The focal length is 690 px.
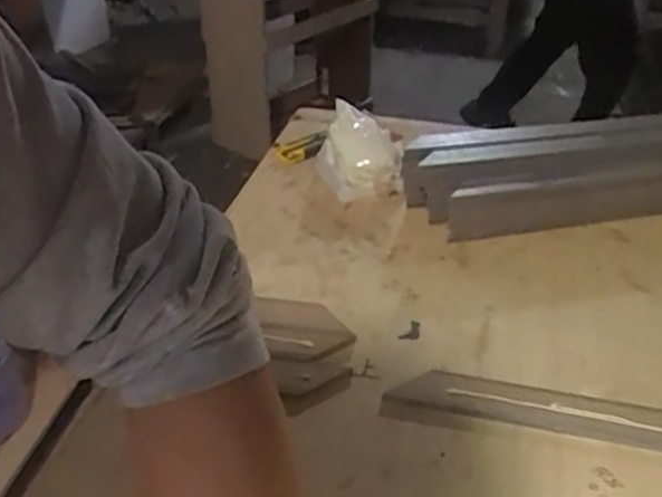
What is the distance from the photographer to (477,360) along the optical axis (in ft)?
2.240

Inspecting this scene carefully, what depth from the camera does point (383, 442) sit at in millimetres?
618

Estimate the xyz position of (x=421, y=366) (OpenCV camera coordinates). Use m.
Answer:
(0.090, 0.118, 0.687)

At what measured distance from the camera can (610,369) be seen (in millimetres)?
678

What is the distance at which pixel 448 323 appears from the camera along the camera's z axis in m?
0.765

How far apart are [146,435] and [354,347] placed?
406mm

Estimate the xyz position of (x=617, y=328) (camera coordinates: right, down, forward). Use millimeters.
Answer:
(307, 86, 734)

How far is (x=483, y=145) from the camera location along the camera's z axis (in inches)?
34.72

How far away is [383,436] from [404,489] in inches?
2.36

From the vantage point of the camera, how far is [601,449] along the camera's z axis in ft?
2.020

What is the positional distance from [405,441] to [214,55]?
224.0cm

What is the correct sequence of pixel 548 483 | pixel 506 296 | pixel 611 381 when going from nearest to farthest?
pixel 548 483
pixel 611 381
pixel 506 296

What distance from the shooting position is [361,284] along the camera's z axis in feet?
2.596

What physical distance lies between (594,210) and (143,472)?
2.420 ft

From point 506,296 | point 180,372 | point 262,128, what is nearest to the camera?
point 180,372

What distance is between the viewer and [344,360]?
69.4 cm

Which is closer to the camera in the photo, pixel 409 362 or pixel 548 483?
pixel 548 483

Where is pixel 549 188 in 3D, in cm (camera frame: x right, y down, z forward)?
(26.8, -7.4, 84.2)

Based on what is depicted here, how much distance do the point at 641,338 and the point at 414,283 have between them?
25.2 centimetres

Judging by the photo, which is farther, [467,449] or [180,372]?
[467,449]

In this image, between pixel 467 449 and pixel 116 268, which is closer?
pixel 116 268

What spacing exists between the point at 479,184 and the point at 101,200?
0.638 m

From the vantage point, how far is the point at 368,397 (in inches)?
26.28
